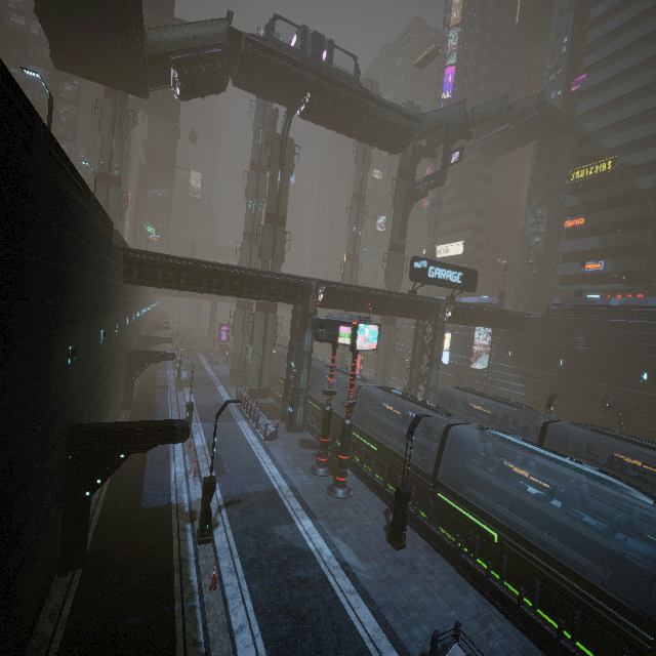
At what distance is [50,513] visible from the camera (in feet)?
30.8

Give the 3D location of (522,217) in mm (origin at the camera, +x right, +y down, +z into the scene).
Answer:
(38603, -21899, 65188)

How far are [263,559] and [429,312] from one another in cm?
2397

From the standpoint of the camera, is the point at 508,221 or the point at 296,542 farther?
the point at 508,221

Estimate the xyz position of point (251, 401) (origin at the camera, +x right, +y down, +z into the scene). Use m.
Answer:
(-7.17, 6.88, 30.80)

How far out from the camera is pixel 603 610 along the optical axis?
9.98 metres

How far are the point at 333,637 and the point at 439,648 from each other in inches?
124

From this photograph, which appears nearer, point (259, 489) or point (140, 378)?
point (259, 489)

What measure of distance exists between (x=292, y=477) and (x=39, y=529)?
12.2 meters

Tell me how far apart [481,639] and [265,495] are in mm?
10369

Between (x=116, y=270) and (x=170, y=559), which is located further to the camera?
(x=116, y=270)

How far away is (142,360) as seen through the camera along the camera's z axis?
27109 millimetres

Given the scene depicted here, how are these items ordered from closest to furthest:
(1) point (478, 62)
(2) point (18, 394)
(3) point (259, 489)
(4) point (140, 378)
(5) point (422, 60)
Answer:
(2) point (18, 394) < (3) point (259, 489) < (4) point (140, 378) < (5) point (422, 60) < (1) point (478, 62)

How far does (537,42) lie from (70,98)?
8011 centimetres

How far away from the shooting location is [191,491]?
53.8 ft

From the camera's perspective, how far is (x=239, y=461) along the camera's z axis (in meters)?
20.1

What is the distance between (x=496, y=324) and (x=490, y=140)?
32.3m

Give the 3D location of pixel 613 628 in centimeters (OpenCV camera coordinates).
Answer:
(845, 891, 971)

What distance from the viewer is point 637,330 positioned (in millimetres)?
28594

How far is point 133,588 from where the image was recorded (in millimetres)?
10648

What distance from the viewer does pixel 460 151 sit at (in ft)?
111

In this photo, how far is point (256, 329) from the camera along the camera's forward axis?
1326 inches

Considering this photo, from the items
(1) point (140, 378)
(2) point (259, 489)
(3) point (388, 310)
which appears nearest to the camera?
(2) point (259, 489)
